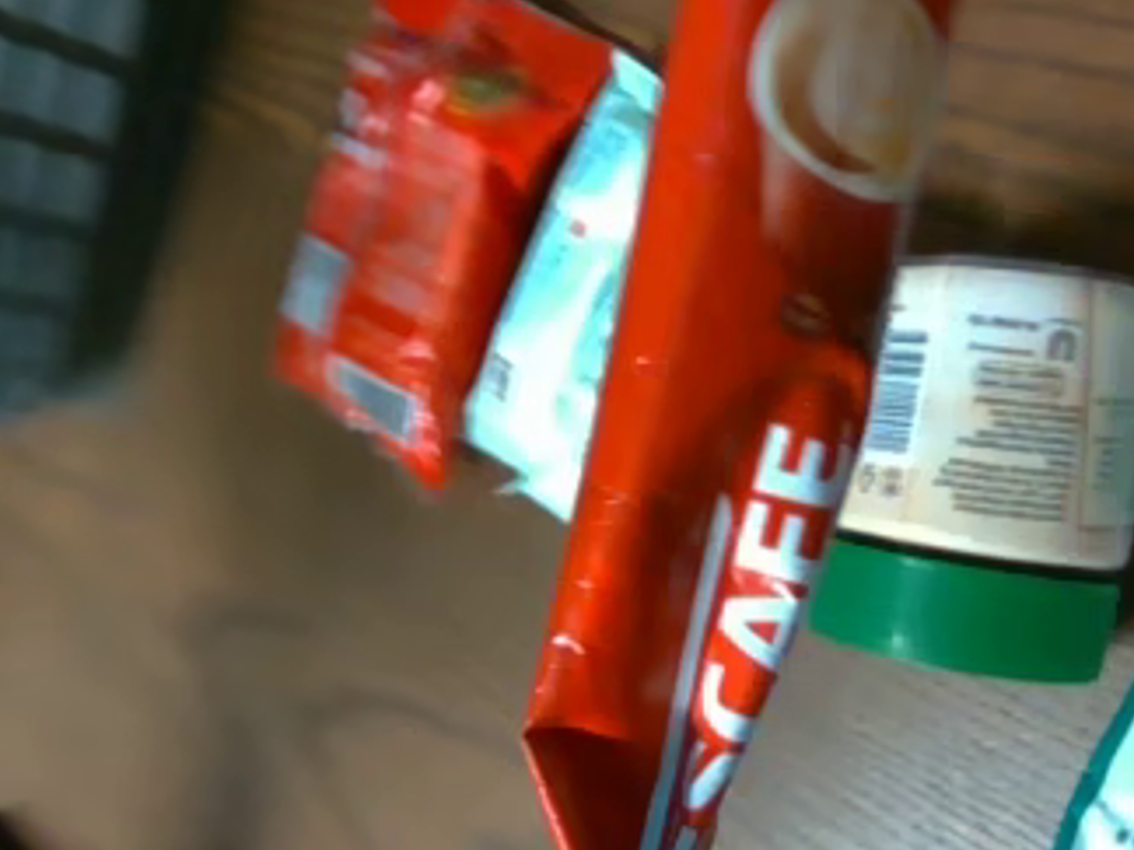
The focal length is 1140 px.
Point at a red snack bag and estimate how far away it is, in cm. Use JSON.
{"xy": [477, 75], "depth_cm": 36.5}
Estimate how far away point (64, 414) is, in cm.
59.5
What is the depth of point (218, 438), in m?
0.505
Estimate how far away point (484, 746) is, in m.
0.397
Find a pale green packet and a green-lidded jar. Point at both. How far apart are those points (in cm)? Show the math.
Pale green packet: at (530, 407), depth ~ 35.1 cm
Green-lidded jar: at (981, 547), depth ~ 22.3 cm
Offset across the image ~ 10.6 cm
Depth offset = 35.1 - 22.3 = 12.8 cm
Total distance = sqrt(offset across the image**2 + depth offset**2) = sqrt(10.6**2 + 12.8**2) = 16.6 cm
